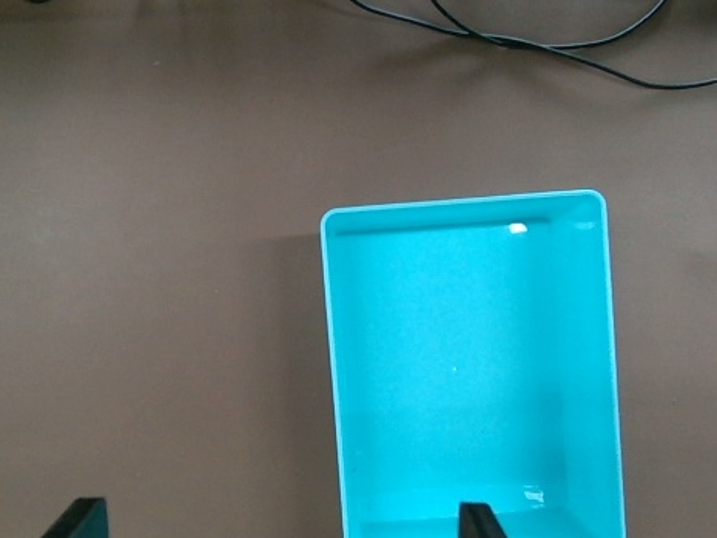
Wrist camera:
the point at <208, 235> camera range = 60.1 centimetres
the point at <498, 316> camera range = 60.9 centimetres
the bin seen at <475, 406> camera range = 60.5 centimetres
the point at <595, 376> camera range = 54.3 centimetres
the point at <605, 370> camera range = 52.6 centimetres
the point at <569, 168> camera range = 62.0 centimetres
